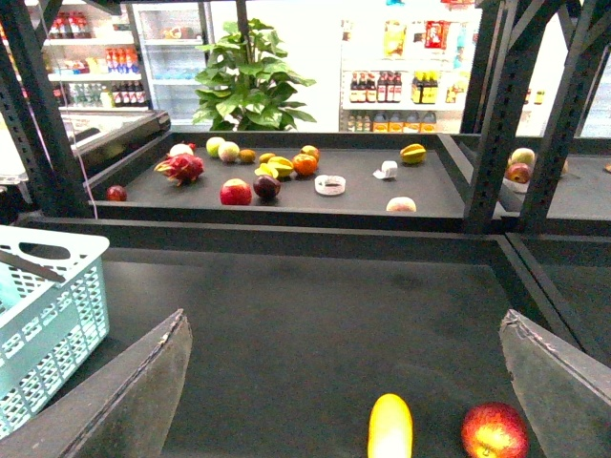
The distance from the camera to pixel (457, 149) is 136 centimeters.
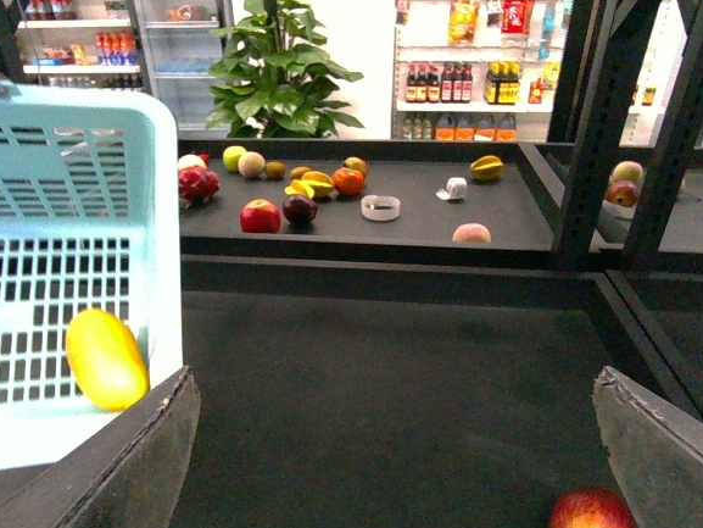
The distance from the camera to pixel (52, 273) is 50 centimeters.
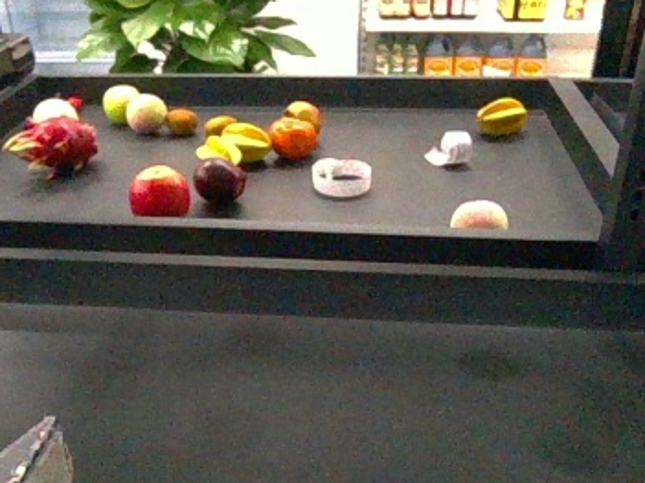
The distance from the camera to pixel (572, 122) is 136 centimeters.
